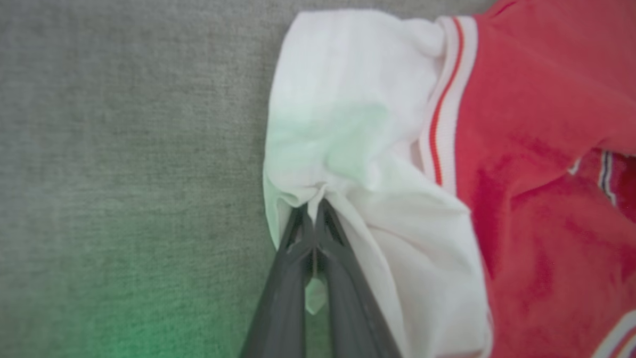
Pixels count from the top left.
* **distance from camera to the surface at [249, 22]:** 0.096 metres
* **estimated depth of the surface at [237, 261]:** 0.092 metres
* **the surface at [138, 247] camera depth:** 0.084 metres
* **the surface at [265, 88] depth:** 0.096 metres
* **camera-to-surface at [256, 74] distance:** 0.095 metres
